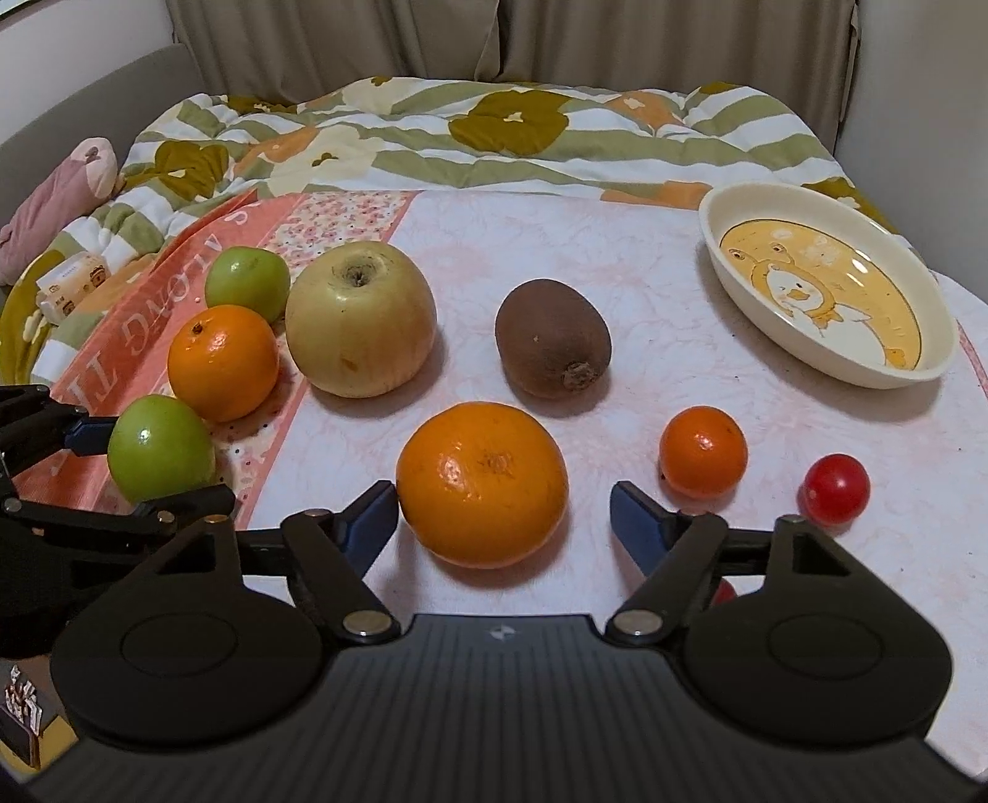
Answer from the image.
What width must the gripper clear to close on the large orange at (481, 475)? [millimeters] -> About 56 mm.
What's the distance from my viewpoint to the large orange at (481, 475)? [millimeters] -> About 141 mm.
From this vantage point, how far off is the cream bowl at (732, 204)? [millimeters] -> About 280 mm.
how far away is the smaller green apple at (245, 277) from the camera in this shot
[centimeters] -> About 21.9 cm.
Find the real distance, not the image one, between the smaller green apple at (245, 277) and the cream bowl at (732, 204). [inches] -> About 12.5 in.
